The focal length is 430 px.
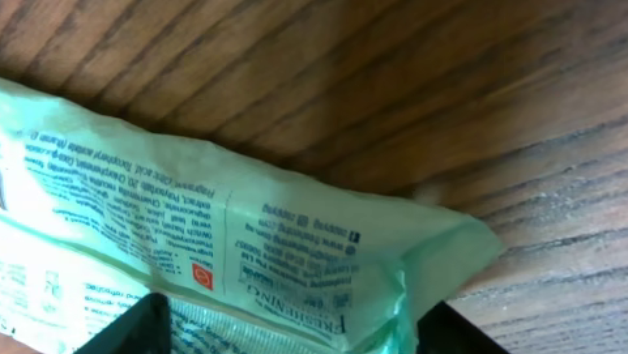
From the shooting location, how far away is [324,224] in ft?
0.264

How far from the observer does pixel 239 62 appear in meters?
0.085

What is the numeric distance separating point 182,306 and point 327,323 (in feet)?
0.112

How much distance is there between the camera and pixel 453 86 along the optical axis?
78mm

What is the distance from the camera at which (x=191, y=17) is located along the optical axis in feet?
0.273

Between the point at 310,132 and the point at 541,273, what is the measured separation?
5.8 centimetres

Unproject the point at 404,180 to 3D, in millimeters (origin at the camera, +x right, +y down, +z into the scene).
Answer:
(19, 1, 89)

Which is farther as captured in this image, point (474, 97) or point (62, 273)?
point (62, 273)

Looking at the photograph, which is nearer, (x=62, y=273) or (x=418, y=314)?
(x=418, y=314)

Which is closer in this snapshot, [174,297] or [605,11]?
[605,11]

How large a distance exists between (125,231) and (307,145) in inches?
1.75

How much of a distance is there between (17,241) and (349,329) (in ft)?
0.287

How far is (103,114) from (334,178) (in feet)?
0.188

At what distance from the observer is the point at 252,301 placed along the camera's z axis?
0.295ft

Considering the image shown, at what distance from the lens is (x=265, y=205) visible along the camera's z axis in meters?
0.081

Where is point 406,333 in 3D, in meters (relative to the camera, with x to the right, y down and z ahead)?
(0.018, 0.031, 0.085)

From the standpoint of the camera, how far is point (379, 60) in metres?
0.079

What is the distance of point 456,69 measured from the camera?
76 millimetres

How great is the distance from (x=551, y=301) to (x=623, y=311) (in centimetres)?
1.4

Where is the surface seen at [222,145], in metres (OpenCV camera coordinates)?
(-0.021, -0.007, 0.095)

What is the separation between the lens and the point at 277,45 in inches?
3.22
